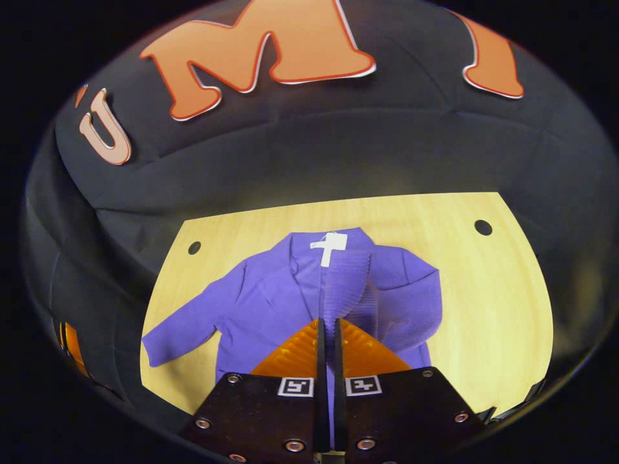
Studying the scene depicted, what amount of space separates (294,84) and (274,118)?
0.09 metres

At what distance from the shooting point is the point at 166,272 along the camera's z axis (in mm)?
548

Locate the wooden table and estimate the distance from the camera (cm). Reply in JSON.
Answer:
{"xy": [488, 290], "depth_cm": 30.0}

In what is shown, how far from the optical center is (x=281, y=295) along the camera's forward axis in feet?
1.29

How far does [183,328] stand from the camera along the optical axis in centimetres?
39.1

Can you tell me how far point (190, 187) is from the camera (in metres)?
0.50

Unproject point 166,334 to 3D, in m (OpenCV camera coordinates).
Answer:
(-0.380, 0.297, 0.378)

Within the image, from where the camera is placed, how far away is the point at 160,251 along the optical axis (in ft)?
2.50

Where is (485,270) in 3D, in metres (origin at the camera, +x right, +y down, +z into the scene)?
(0.392, 0.096, 0.331)

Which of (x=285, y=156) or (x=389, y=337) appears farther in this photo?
(x=285, y=156)

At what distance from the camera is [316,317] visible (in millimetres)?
342

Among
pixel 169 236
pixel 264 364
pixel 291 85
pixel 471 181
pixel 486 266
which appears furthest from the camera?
pixel 169 236

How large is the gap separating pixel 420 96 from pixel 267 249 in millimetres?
506

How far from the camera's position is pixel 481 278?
0.33 m

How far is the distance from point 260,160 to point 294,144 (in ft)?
0.30

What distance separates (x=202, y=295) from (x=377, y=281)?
0.42 meters

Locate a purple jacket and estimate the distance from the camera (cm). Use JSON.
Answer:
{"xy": [269, 303], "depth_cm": 38.4}

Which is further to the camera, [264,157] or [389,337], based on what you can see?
[264,157]

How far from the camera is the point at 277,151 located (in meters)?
0.40
